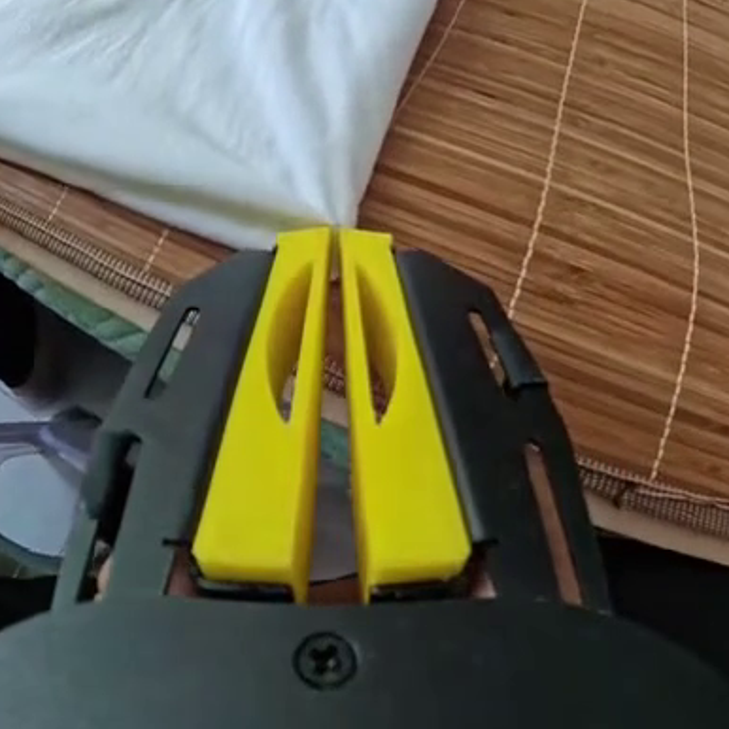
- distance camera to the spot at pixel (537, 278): 8 inches
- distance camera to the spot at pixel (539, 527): 3 inches
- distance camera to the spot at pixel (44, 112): 8 inches
